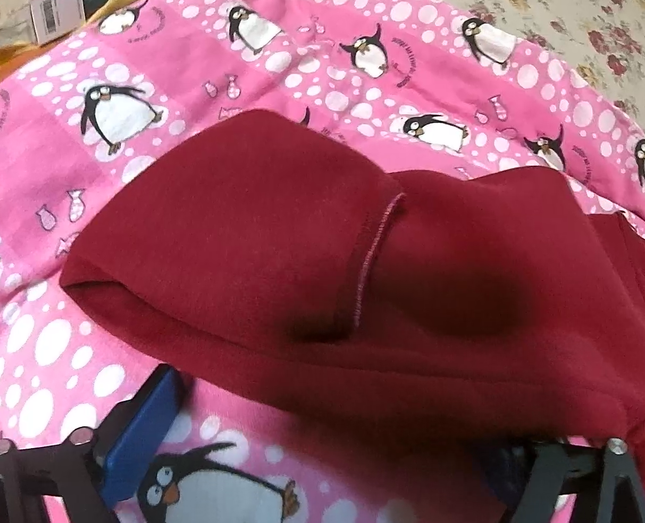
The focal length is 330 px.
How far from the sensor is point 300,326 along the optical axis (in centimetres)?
10.0

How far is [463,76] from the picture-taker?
0.783 ft

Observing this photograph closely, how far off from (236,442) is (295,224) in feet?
0.25

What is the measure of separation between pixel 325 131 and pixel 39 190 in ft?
0.64

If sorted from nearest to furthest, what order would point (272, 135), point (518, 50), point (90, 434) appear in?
point (90, 434) < point (272, 135) < point (518, 50)

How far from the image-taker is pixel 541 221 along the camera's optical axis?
0.356 ft

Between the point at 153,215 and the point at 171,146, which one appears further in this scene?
the point at 171,146

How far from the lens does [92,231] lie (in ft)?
0.35

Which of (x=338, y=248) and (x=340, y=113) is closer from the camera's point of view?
(x=338, y=248)

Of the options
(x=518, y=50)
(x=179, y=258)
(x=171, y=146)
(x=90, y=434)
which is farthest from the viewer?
(x=518, y=50)

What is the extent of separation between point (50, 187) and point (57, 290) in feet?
0.19

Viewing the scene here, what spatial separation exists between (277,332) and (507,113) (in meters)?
0.27

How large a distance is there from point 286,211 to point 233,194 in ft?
0.07

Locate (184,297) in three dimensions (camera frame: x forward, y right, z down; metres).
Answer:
(0.101, -0.045, 0.012)

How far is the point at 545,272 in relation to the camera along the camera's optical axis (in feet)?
0.32

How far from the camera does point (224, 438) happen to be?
0.09 m

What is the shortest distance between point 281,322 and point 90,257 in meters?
0.08

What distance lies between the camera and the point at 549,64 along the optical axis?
0.20 meters

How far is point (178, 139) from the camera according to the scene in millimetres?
184

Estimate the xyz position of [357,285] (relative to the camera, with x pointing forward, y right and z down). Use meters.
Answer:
(0.107, 0.011, 0.008)

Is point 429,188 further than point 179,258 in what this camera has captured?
Yes

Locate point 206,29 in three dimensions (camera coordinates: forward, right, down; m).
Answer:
(0.206, -0.092, -0.192)

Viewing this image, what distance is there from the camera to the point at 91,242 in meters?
0.11
